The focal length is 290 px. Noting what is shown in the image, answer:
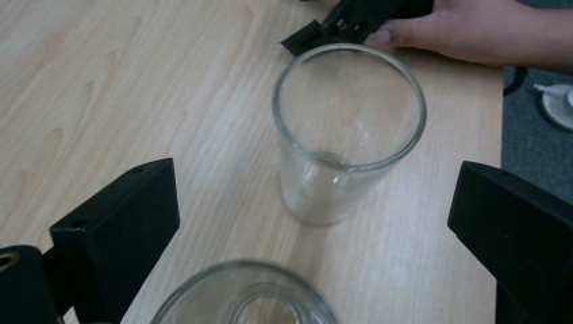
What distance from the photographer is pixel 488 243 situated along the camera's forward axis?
0.250 feet

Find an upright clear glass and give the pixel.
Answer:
(347, 132)

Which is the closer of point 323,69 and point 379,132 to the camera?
point 323,69

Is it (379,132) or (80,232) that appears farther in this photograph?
(379,132)

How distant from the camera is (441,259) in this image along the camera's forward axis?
200 mm

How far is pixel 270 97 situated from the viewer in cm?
25.4

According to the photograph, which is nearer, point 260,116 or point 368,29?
point 368,29

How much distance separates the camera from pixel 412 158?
0.755ft

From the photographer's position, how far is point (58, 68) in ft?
0.877

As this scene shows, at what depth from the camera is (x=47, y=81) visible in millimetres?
261

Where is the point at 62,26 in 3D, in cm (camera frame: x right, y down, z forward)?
(-22.2, -13.5, 28.9)

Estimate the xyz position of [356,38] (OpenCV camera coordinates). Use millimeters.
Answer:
(52, -92, 218)

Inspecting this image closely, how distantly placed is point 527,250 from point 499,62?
244 mm

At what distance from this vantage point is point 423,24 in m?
0.233

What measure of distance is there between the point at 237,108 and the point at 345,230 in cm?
13.2

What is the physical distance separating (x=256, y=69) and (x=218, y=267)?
17.1 centimetres

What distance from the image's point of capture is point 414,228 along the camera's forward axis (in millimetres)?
208

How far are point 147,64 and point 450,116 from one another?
0.893ft
